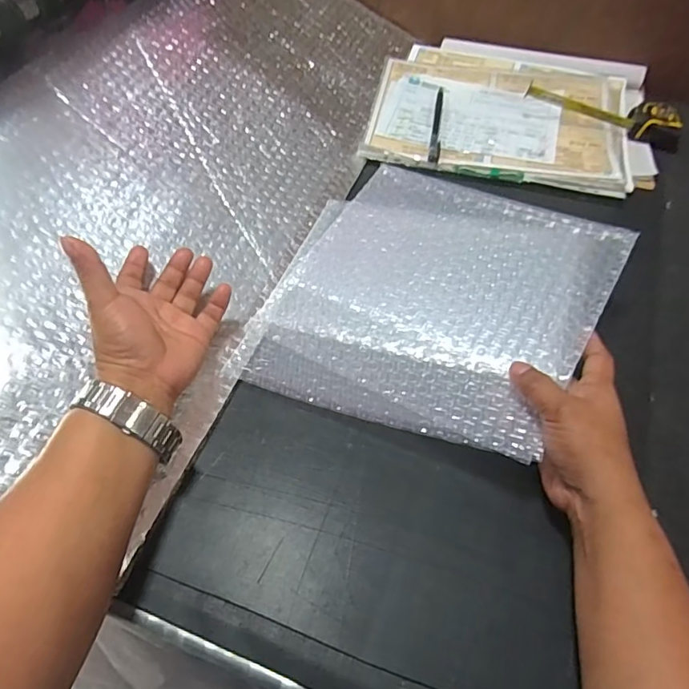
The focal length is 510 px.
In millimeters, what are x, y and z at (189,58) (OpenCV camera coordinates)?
(-174, -322, 577)

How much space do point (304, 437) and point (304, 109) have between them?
40.7 cm

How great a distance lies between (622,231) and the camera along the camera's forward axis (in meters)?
0.444

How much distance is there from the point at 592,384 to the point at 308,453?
210mm

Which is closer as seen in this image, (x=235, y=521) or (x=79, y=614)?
(x=79, y=614)

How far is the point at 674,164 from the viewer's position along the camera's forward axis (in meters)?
0.629

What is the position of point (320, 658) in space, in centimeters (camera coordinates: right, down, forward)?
(-1.5, 19.1, 31.2)

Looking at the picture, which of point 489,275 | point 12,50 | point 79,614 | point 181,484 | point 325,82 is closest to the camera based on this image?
point 79,614

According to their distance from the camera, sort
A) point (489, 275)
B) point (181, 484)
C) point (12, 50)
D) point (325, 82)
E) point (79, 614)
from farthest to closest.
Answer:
point (325, 82) → point (12, 50) → point (489, 275) → point (181, 484) → point (79, 614)

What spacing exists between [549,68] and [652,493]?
58.9cm

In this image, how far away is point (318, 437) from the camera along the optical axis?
0.401 m

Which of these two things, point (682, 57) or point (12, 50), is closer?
point (12, 50)

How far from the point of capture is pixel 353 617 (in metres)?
0.325

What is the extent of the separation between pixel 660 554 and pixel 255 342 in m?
0.324

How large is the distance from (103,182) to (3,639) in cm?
36.7

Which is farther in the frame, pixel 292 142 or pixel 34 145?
pixel 292 142

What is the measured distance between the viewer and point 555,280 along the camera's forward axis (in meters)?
0.422

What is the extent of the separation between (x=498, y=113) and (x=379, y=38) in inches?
8.74

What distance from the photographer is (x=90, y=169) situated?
0.466 m

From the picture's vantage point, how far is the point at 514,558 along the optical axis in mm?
347

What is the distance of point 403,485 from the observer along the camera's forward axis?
0.376m

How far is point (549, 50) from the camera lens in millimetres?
736

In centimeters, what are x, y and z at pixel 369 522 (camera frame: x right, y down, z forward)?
(1.8, 12.5, 35.9)
